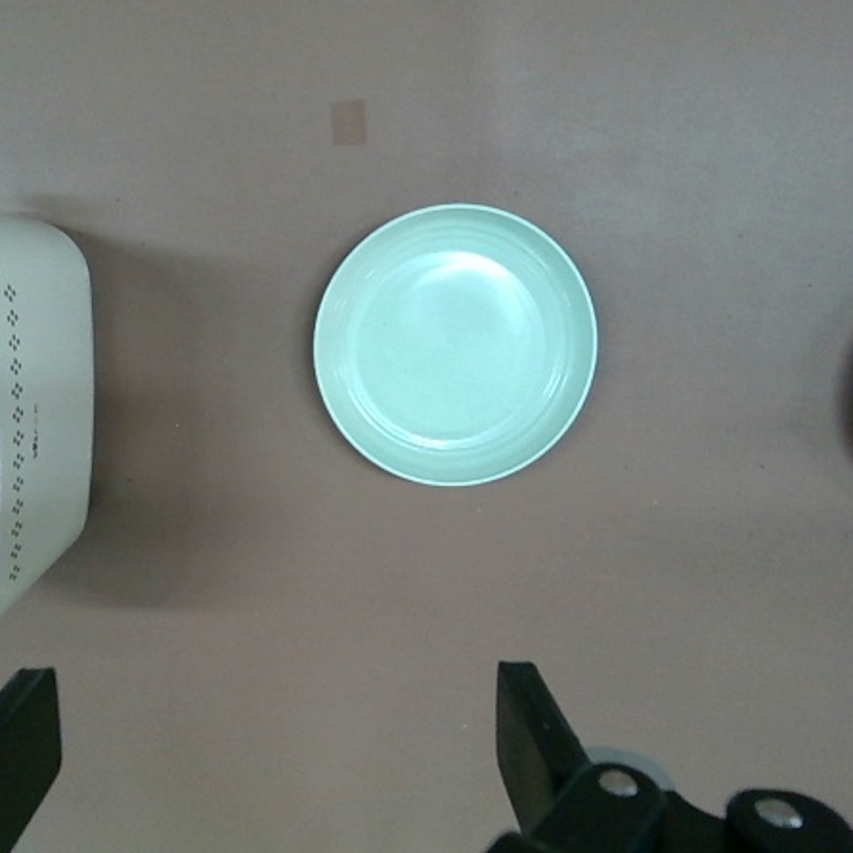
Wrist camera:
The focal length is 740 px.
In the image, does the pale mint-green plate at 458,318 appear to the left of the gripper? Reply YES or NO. NO
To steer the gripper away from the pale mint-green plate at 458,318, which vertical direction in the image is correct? down
